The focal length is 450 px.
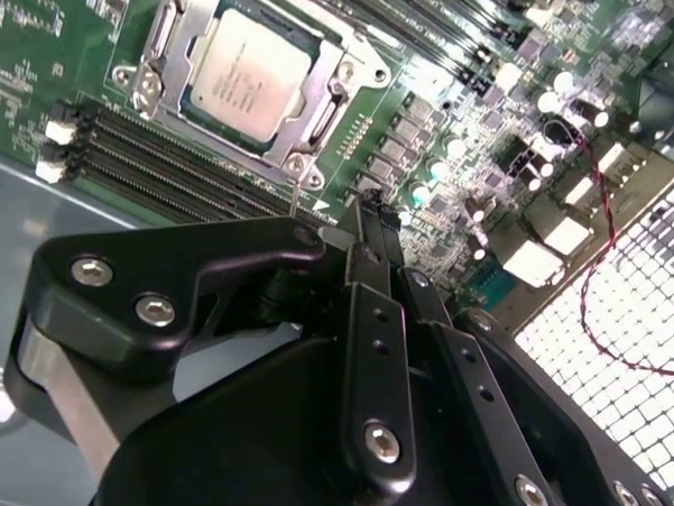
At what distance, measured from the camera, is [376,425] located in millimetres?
66

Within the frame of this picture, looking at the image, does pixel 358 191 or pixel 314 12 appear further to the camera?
pixel 358 191

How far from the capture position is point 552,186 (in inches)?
8.32

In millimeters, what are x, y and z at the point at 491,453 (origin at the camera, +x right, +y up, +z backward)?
(24, -31, -69)

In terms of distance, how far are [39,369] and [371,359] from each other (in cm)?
5.5

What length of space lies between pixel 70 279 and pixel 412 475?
59mm

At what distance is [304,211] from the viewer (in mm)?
221

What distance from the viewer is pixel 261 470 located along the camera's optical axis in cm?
6.0

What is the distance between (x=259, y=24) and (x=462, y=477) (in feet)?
0.549

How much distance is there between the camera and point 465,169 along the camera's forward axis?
8.24 inches

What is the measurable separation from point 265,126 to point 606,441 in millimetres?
162

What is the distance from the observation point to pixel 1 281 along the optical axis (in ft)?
0.782

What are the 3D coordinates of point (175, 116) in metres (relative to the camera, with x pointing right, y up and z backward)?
(-0.071, 0.060, -0.193)

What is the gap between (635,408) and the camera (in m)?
0.150

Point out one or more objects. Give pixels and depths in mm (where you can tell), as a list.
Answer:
- thin red wire [612,233]
- perforated grille [638,364]: 156 mm

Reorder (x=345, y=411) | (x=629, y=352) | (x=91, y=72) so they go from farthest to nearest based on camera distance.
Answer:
(x=91, y=72), (x=629, y=352), (x=345, y=411)

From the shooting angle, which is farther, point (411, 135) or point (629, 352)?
point (411, 135)

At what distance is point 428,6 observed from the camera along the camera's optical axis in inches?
6.73
